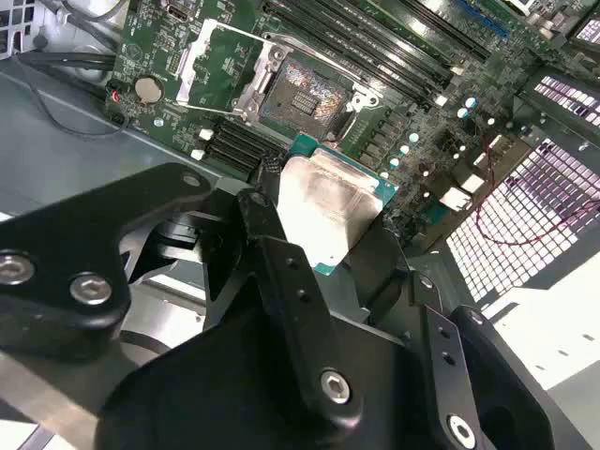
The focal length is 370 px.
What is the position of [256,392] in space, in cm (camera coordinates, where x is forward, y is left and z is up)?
(6.4, 0.7, -2.9)

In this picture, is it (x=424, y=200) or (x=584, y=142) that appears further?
(x=424, y=200)

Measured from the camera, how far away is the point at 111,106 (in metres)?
0.303

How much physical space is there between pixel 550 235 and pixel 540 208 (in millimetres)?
24

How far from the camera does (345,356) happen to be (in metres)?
0.069

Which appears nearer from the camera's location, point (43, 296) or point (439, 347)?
point (43, 296)

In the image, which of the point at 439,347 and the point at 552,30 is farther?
the point at 552,30

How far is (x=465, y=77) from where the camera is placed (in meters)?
0.284

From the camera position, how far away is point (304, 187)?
0.461 feet

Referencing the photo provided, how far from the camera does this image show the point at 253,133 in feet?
1.030

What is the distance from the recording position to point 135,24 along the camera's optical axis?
0.884 feet

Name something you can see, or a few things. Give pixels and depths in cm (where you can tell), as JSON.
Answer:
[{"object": "green motherboard", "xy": [160, 56], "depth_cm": 28.2}, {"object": "cpu cover", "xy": [235, 32]}]

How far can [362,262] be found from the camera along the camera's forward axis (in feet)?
0.464

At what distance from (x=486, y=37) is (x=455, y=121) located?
2.51 inches

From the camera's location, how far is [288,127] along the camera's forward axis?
310 millimetres

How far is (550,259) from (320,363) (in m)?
0.224

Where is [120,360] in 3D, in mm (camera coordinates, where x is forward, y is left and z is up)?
(61, 29, -23)
